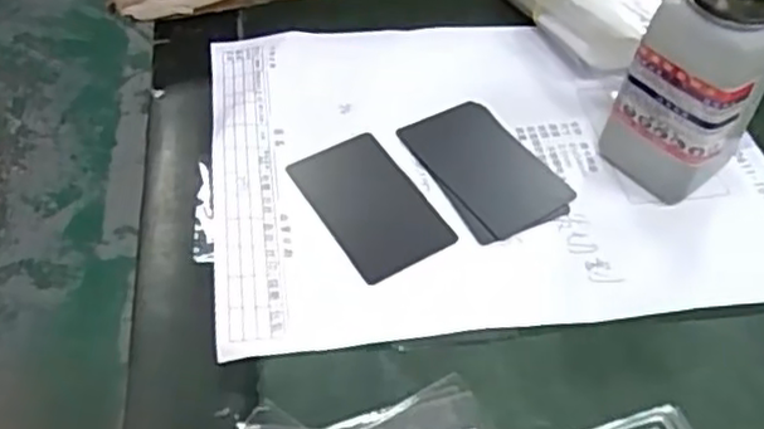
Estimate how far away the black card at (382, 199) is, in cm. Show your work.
Edge pixels: (330, 147), (415, 263)
True size ≈ 7.4 cm
Size in pixels = √((415 − 330)² + (263 − 147)²) = 144 px
Focal length ≈ 800 px
Distance from the camera = focal length × true size ÷ size in pixels = 800 × 7.4 ÷ 144 = 41.1 cm
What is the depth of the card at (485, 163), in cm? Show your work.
Edge pixels: (442, 111), (535, 226)
True size ≈ 7.9 cm
Size in pixels = √((535 − 442)² + (226 − 111)²) = 148 px
Distance from the camera = focal length × true size ÷ size in pixels = 800 × 7.9 ÷ 148 = 42.7 cm
